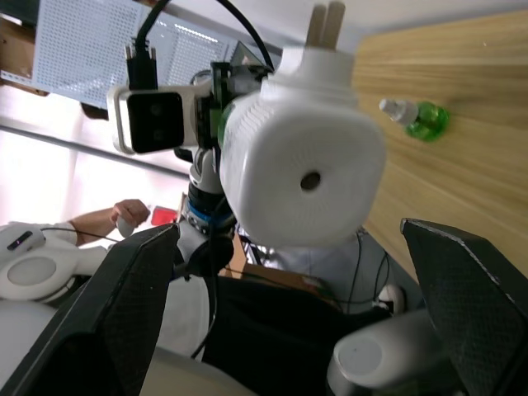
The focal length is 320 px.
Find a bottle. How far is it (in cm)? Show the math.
Pixel: (424, 120)
Endpoints: (380, 104), (445, 128)
Apparent size = sqrt((445 - 380)^2 + (128 - 104)^2) = 69 px
True size: about 8.5 cm
Depth = focal length * true size / apparent size = 320 * 8.5 / 69 = 39.4 cm
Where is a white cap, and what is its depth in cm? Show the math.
Pixel: (402, 111)
Endpoints: (380, 101), (416, 117)
Apparent size = sqrt((416 - 380)^2 + (117 - 101)^2) = 39 px
True size: about 4.6 cm
Depth = focal length * true size / apparent size = 320 * 4.6 / 39 = 37.7 cm
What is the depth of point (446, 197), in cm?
37.3
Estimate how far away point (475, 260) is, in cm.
6.9
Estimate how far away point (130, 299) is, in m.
0.068
